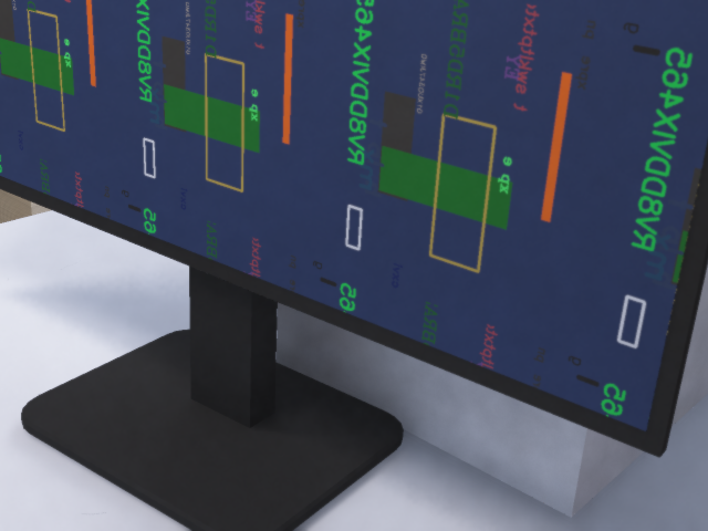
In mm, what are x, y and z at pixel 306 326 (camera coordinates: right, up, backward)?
(-34, -45, -723)

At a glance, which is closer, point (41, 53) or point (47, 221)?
point (41, 53)

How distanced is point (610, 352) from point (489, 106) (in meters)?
0.130

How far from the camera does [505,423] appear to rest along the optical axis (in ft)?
2.035

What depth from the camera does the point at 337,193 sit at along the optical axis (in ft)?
1.762

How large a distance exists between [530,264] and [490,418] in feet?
0.591

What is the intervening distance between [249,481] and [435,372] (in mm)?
139

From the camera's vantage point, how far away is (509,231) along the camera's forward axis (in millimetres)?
478

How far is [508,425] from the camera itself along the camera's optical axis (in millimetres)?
619

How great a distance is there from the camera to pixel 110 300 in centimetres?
84.0

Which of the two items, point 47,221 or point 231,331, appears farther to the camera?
point 47,221

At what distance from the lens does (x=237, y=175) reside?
0.580 m

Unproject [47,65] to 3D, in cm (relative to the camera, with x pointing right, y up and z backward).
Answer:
(-20.2, 13.2, -65.7)

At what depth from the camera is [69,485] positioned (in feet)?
2.010

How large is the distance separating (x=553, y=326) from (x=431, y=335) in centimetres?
7.4

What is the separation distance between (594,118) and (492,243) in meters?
0.085

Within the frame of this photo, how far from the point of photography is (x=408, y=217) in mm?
513

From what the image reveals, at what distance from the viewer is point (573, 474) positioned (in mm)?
595

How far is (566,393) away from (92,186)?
1.161 ft

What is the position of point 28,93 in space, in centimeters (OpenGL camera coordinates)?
(-22.2, 11.7, -67.9)
